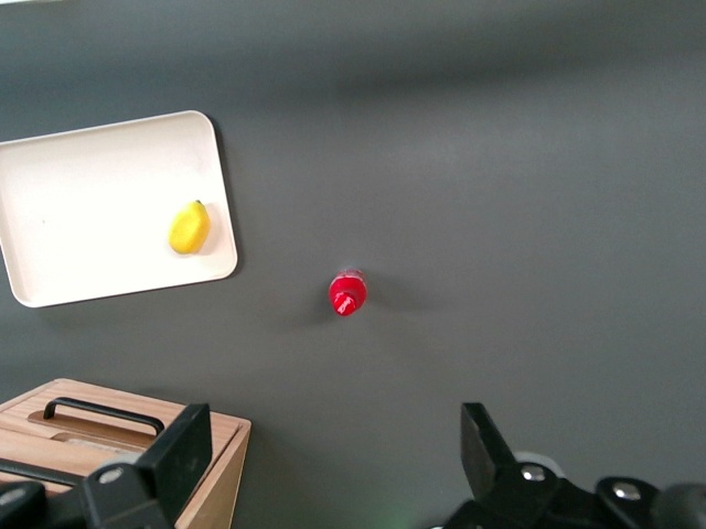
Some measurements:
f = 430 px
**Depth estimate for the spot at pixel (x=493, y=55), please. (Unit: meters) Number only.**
0.658

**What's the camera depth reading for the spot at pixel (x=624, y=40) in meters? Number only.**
0.655

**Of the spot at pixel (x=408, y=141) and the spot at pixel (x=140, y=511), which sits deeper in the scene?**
spot at pixel (x=408, y=141)

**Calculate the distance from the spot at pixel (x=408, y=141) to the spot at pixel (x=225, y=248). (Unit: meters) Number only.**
0.340

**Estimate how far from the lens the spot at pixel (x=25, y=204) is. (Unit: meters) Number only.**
0.683

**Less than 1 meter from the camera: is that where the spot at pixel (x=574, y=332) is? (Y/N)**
Y

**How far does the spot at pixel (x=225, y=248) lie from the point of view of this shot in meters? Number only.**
0.688

